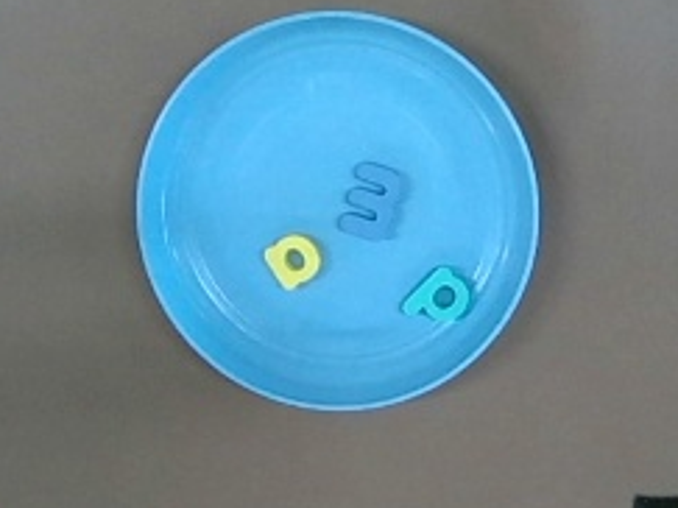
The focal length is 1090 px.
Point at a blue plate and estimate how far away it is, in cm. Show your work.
Position in the image: (336, 199)
Opposite edges: (138, 210), (537, 210)
Apparent size = 537 - 138 = 399 px
Actual size ~ 19.7 cm
Distance from the camera = focal length * actual size / apparent size = 1090 * 19.7 / 399 = 53.8 cm
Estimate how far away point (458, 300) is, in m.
0.541
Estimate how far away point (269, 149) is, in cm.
54.7
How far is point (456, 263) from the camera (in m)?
0.547
